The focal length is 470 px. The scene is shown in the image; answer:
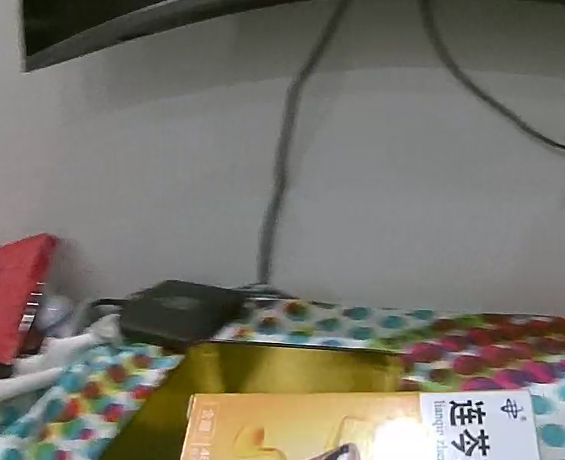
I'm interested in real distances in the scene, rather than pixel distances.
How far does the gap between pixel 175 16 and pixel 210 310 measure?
284 mm

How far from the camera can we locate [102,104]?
508 mm

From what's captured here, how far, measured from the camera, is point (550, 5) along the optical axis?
0.34 meters

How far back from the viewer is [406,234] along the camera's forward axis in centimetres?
44.8

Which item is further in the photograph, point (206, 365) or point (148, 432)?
point (206, 365)

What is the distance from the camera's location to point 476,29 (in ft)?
1.22

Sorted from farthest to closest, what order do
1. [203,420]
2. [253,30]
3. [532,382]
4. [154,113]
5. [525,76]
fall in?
1. [154,113]
2. [253,30]
3. [525,76]
4. [532,382]
5. [203,420]

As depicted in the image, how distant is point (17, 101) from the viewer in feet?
1.77

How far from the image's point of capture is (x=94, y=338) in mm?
441

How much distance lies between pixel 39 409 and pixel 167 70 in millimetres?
351

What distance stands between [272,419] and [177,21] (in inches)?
14.99

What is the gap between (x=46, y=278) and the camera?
2.009 feet

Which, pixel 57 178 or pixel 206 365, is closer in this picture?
pixel 206 365

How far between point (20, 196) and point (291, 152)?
0.39 metres

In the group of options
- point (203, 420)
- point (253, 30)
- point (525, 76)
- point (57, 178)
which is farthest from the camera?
point (57, 178)

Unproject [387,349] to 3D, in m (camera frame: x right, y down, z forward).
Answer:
(0.093, 0.104, 0.394)

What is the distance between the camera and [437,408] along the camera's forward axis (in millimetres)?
99

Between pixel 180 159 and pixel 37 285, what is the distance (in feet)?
0.78

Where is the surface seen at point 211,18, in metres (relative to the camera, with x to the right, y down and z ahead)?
(-0.072, -0.203, 0.408)

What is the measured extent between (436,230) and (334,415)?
365 mm

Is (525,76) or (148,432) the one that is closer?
(148,432)

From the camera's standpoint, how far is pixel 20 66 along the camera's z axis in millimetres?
525

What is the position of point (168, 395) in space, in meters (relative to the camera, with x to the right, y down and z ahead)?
(-0.079, 0.106, 0.293)
